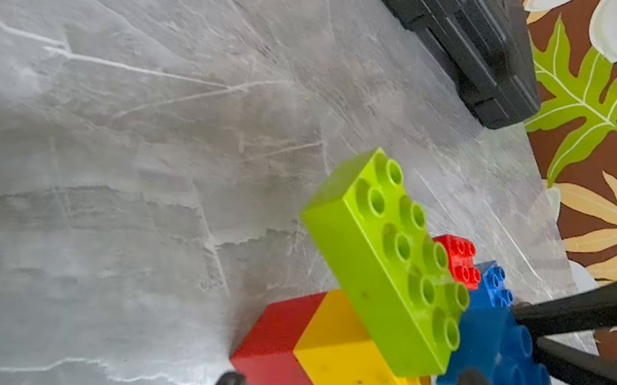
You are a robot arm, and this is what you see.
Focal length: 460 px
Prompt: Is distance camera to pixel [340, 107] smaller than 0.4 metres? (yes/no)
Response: Yes.

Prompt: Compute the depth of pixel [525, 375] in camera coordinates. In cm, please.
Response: 15.7 centimetres.

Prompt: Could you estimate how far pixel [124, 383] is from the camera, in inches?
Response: 6.9 inches.

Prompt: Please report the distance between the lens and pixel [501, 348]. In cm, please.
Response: 15.3 centimetres.

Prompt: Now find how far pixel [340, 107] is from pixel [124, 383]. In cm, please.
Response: 19.9 centimetres.

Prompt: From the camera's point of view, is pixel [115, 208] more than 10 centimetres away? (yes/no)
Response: Yes.

